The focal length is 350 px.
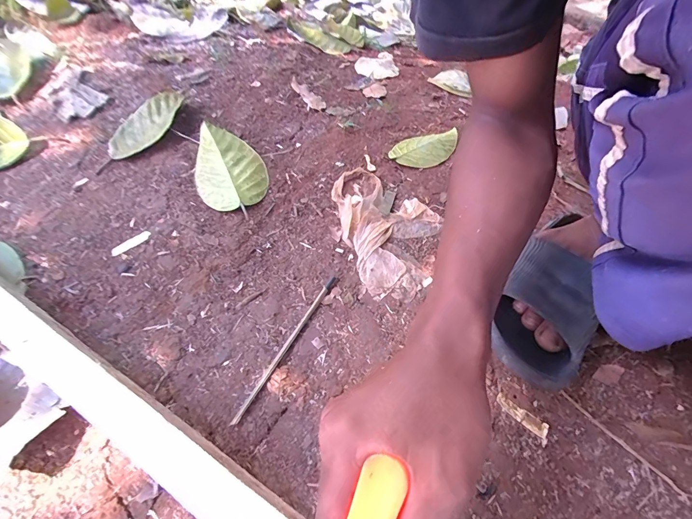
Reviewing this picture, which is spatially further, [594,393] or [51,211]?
[51,211]

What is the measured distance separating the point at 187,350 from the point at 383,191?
0.33 meters

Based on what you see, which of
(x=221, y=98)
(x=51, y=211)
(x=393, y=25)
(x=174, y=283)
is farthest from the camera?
(x=393, y=25)

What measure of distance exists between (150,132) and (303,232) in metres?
0.35

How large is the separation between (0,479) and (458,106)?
0.93 m

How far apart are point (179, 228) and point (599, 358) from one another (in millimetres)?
544

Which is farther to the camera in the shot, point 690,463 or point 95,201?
point 95,201

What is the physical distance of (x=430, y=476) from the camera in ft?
0.51

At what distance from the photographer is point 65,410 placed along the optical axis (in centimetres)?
36.6

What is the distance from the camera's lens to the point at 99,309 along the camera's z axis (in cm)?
44.1

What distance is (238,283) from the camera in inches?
17.72

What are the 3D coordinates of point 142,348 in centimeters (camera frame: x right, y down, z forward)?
(-23.8, 10.4, 41.3)

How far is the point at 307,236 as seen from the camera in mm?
484

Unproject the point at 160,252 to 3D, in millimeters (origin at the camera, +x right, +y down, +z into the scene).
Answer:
(-252, -10, 480)

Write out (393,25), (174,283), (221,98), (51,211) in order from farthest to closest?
(393,25) → (221,98) → (51,211) → (174,283)

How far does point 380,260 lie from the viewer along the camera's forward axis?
1.466 feet

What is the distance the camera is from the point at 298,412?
1.202 ft

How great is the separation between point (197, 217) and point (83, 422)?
0.28 meters

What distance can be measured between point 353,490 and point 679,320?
0.22 metres

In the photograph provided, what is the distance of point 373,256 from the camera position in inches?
17.70

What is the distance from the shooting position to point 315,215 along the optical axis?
0.50 m

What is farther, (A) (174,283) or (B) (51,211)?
(B) (51,211)

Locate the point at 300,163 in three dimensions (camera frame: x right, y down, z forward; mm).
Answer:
(-72, -153, 566)
